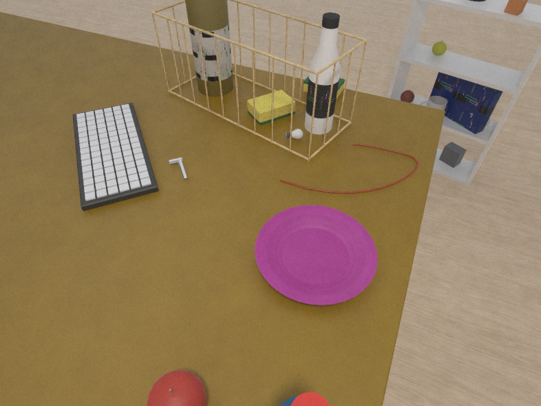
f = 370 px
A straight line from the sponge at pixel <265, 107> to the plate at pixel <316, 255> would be 38.1 centimetres long.
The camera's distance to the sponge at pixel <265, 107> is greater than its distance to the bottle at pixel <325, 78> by 10.5 centimetres.
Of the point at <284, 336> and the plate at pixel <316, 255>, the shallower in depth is the point at <284, 336>.
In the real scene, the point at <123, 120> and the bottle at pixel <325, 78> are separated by 43.4 centimetres, point to point.
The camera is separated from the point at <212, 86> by 87.7 centimetres.
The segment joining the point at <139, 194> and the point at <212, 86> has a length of 35.3 centimetres.
